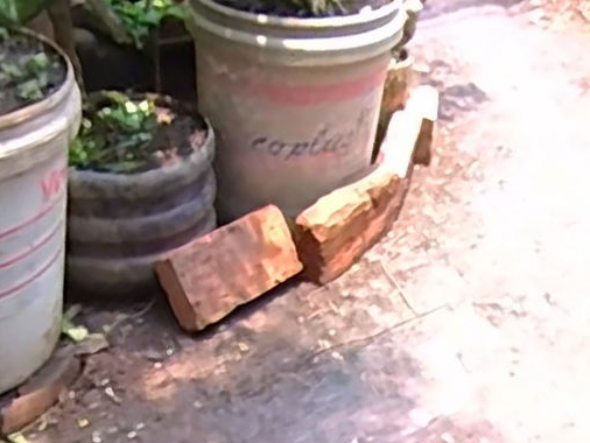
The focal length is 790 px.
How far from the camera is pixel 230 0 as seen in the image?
1.084 metres

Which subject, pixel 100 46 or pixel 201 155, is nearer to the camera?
pixel 201 155

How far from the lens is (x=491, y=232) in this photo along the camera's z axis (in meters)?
1.314

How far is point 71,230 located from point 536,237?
74.6 centimetres

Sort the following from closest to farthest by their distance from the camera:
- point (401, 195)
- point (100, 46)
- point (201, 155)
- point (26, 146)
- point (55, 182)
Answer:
point (26, 146) < point (55, 182) < point (201, 155) < point (401, 195) < point (100, 46)

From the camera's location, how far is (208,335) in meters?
1.054

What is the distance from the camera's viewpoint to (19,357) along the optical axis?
92.8cm

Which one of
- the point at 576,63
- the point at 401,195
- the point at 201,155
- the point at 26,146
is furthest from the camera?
the point at 576,63

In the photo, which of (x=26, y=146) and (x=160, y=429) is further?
(x=160, y=429)

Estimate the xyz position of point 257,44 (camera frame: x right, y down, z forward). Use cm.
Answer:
(-4.9, -23.1, 102.8)

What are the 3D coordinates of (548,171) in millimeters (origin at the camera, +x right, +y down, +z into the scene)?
(471, -92, 1487)

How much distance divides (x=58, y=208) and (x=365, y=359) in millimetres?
435

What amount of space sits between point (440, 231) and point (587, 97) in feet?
2.331

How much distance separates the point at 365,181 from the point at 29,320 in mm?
538

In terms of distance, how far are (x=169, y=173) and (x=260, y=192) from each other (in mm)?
216

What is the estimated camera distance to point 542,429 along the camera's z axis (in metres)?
0.955

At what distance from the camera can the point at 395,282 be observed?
118.3cm

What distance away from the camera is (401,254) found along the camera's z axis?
4.058 ft

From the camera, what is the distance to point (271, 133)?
1.117 meters

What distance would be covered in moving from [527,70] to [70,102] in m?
1.348

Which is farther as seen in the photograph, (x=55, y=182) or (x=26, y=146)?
(x=55, y=182)

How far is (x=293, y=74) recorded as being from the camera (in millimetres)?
1058

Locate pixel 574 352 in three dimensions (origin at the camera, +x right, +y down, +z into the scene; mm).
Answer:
(373, 175, 1081)
